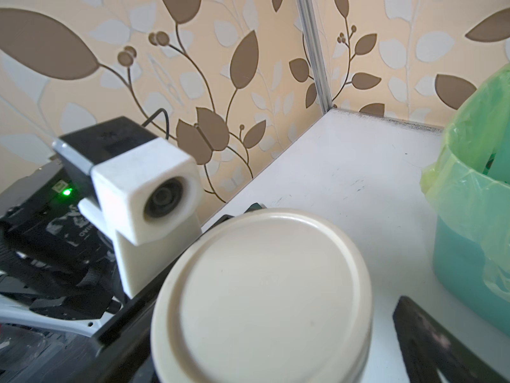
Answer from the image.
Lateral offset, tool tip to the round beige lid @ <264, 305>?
Left 8 mm.
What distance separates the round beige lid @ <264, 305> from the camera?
~77 mm.
